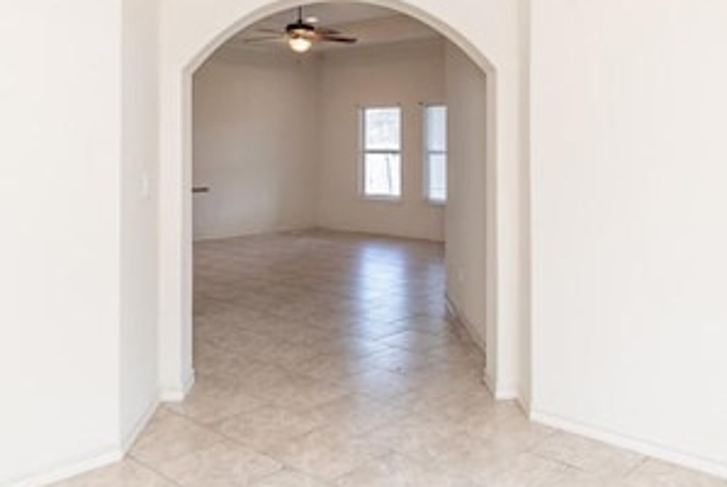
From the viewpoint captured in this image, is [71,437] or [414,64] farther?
[414,64]

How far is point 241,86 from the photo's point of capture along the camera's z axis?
34.0 ft

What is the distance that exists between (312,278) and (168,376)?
3.57 meters

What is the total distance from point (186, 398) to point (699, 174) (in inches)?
116

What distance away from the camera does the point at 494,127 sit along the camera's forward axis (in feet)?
13.2

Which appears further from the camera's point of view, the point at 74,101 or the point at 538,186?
the point at 538,186

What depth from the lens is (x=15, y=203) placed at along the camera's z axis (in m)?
2.87

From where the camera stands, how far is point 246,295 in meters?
6.81

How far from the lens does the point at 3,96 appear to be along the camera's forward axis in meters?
2.76

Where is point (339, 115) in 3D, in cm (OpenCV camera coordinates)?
(-40, -210, 1126)

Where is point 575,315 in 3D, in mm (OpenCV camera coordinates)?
(1060, 336, 3713)

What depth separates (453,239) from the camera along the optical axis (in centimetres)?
633

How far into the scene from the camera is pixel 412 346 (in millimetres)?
5243

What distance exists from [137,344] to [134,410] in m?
0.32

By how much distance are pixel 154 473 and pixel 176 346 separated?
90 cm

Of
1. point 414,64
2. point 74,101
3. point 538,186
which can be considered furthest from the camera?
point 414,64

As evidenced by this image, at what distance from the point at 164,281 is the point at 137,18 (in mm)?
1472

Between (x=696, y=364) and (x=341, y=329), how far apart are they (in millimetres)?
2864

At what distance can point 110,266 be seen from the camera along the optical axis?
3224mm

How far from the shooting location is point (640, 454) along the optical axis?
11.7 ft

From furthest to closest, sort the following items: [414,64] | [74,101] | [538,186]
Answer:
[414,64]
[538,186]
[74,101]

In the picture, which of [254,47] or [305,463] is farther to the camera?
[254,47]

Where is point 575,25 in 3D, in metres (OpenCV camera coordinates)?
(1.06, -1.10, 3.46)
